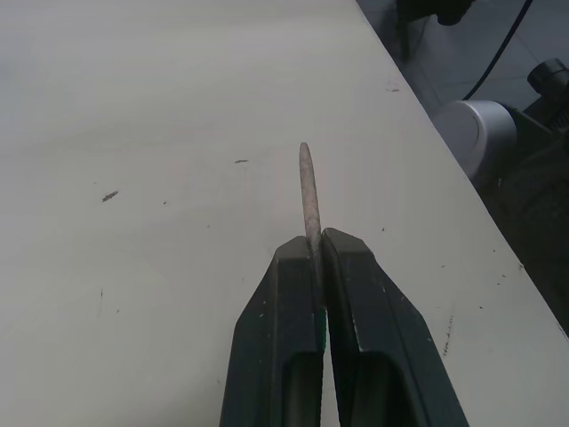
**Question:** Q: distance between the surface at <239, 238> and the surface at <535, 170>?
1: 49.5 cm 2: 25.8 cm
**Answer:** 2: 25.8 cm

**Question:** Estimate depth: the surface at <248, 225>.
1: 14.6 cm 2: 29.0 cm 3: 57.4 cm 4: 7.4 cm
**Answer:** 1: 14.6 cm

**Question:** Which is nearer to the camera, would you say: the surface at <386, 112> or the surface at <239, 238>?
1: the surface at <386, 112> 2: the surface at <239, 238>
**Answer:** 2: the surface at <239, 238>

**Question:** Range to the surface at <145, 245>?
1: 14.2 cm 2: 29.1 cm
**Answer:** 1: 14.2 cm

